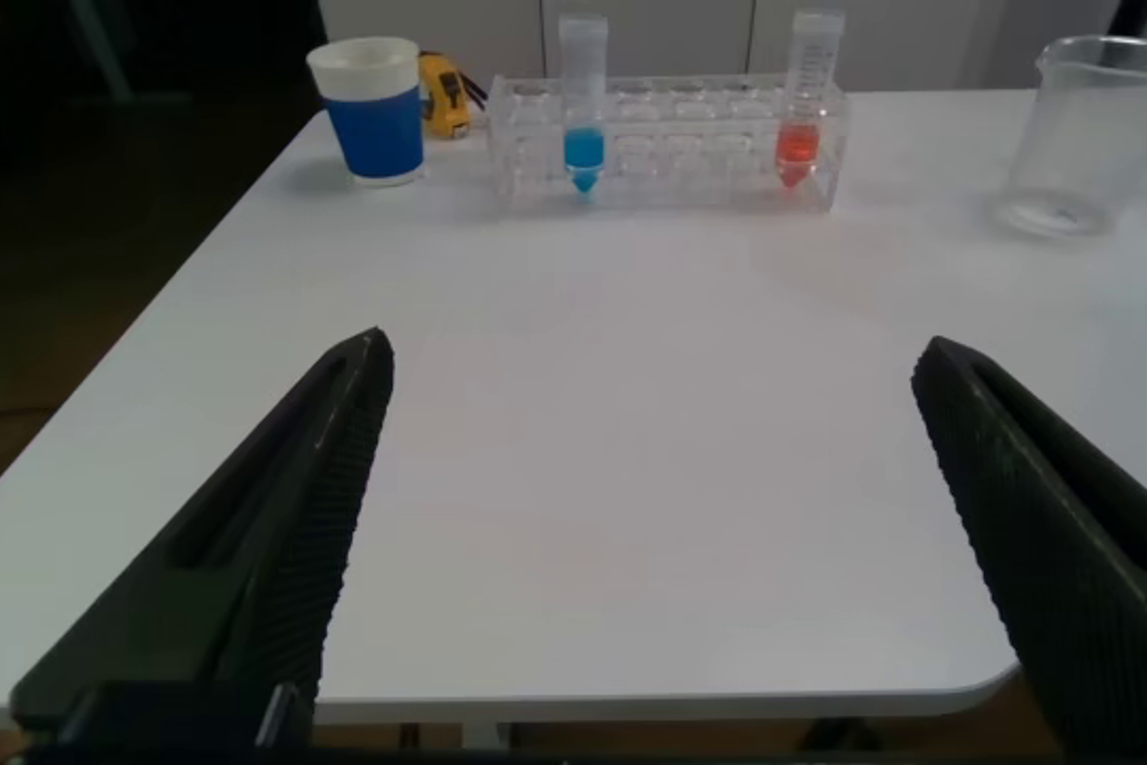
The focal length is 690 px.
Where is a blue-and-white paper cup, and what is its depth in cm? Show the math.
Position in the image: (362, 66)
Edge pixels: (327, 112), (418, 109)
Span in pixels = √((418 − 327)² + (112 − 109)²) = 91 px
Physical span ≈ 6.4 cm
Depth = focal length × physical span / span in pixels = 690 × 6.4 / 91 = 48.5 cm
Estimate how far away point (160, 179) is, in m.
2.357
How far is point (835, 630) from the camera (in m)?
0.241
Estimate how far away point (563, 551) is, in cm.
27.0
